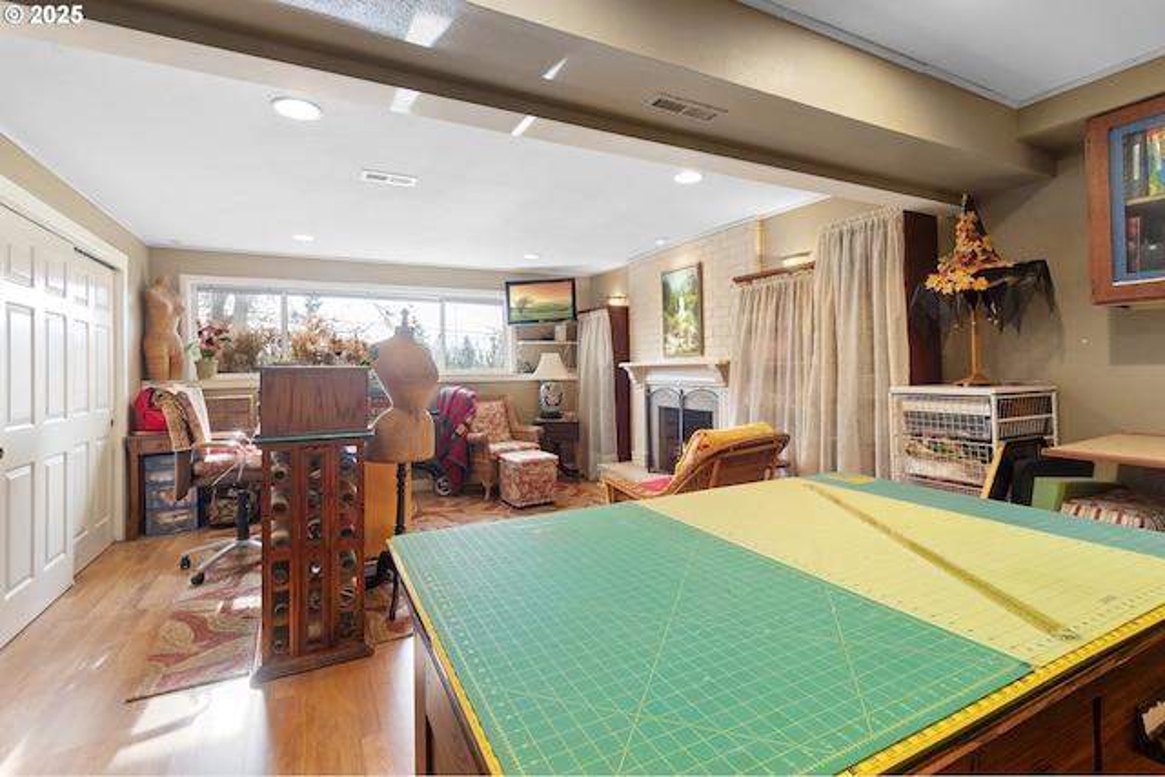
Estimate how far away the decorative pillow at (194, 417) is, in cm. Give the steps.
Endpoints: (184, 386), (203, 443)
True size ~ 34.7 cm
Size in the image = sqrt((203 - 184)**2 + (443 - 386)**2) = 60 px
Focal length ~ 530 px
Depth = focal length * true size / size in the image = 530 * 34.7 / 60 = 306.5 cm
